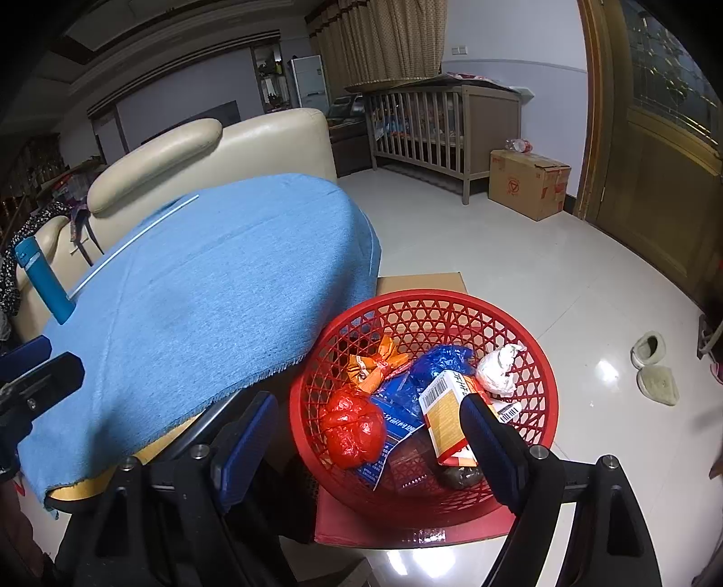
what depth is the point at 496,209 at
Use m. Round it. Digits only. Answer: 1.65
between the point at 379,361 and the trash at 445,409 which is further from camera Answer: point at 379,361
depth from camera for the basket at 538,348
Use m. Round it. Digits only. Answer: 0.23
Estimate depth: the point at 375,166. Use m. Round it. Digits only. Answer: 2.49
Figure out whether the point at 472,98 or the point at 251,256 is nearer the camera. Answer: point at 251,256
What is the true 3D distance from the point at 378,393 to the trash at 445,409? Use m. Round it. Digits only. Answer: 0.09
